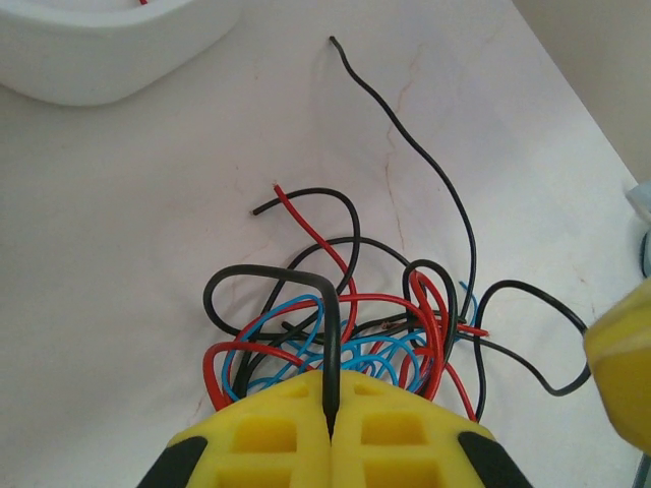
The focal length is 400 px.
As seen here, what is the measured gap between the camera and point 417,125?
0.919 feet

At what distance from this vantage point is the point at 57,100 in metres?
0.17

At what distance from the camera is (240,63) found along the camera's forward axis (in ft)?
0.74

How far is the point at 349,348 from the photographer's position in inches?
7.26

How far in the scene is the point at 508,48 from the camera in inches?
14.77

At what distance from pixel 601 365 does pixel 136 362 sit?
0.15 meters

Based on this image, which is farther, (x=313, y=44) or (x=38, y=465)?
(x=313, y=44)

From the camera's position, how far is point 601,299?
31.5cm

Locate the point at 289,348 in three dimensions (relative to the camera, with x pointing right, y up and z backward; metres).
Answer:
(-0.017, -0.049, -0.187)

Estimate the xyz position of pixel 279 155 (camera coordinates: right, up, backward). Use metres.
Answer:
(-0.026, 0.049, -0.220)

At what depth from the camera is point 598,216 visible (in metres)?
0.35

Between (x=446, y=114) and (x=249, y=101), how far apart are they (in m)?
0.15

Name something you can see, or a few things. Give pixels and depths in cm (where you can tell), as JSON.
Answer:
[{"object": "cables", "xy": [346, 316]}, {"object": "white bin", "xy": [103, 52], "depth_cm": 14.3}]

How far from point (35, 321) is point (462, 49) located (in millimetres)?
353

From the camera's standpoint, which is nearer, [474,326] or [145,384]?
[145,384]

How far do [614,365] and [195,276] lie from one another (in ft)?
0.51

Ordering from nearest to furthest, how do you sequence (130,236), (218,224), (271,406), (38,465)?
(271,406), (38,465), (130,236), (218,224)

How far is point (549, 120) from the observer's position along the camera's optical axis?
14.47 inches
